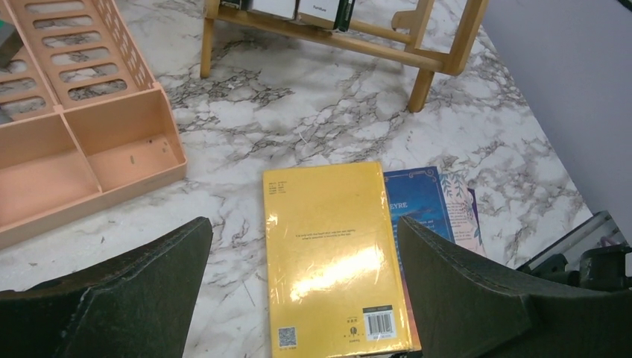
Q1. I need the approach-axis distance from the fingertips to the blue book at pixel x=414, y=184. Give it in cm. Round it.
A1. Approximately 18 cm.

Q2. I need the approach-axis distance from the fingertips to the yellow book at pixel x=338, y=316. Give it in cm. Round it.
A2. Approximately 3 cm.

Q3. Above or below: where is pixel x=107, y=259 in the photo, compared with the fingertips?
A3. In the photo, pixel x=107, y=259 is below the fingertips.

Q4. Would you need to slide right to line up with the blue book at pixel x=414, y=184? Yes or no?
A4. Yes.

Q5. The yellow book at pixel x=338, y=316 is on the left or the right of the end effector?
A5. For the yellow book at pixel x=338, y=316, it's right.

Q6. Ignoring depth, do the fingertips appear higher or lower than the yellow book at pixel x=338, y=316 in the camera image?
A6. The fingertips are higher in the camera image.

